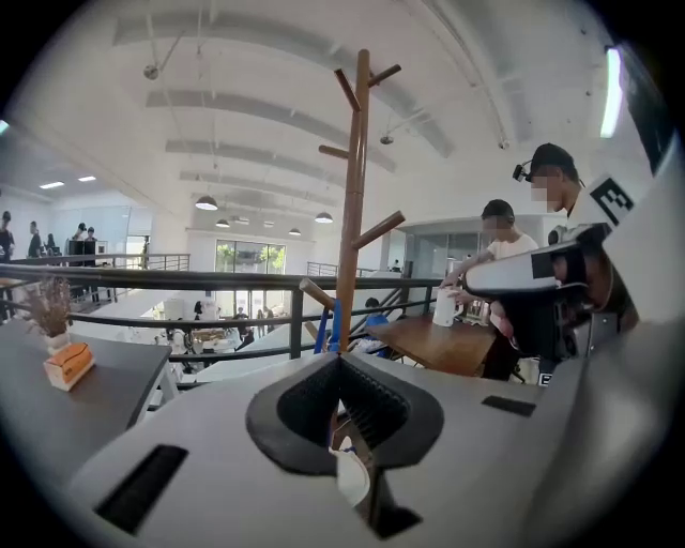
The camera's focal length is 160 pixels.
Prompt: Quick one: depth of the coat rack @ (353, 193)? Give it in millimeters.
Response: Approximately 255 mm.

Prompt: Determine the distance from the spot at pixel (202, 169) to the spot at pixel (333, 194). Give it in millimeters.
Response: About 4210 mm apart.

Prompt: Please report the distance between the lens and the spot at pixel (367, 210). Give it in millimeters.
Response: I'd estimate 4835 mm.

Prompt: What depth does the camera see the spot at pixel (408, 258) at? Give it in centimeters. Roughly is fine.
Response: Maybe 502 cm.

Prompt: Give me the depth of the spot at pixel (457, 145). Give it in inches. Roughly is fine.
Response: I'd estimate 88 in.

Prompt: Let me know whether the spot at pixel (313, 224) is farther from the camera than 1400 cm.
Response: no

